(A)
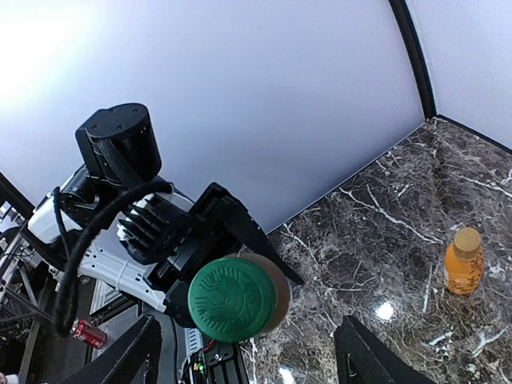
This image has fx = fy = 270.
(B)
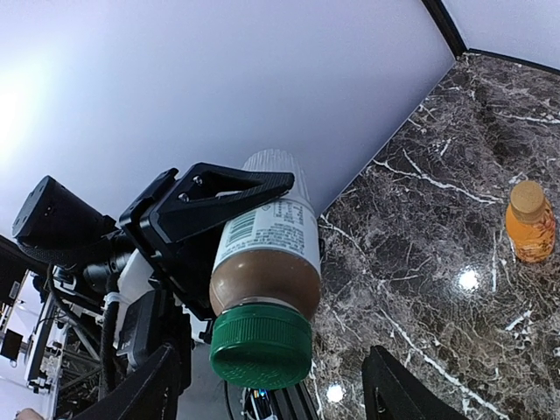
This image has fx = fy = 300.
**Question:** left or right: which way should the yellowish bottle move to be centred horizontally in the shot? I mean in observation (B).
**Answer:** left

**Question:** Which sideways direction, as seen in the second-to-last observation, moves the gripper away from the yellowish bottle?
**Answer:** left

